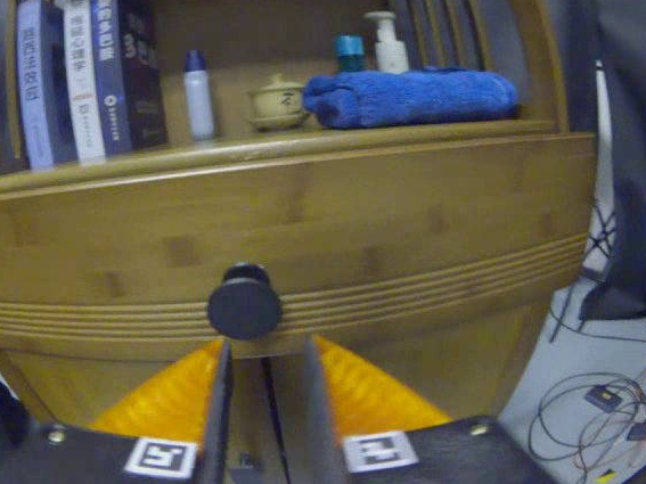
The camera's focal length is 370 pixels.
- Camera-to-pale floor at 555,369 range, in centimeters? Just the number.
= 82.5
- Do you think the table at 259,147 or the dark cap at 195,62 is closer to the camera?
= table
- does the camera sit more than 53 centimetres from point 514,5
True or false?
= false
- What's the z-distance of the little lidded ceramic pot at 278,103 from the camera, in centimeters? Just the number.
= 42.7
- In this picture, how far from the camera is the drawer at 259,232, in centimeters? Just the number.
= 22.1
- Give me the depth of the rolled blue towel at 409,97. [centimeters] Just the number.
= 26.9
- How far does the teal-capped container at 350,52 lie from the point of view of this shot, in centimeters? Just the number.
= 44.6
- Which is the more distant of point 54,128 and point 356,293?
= point 54,128
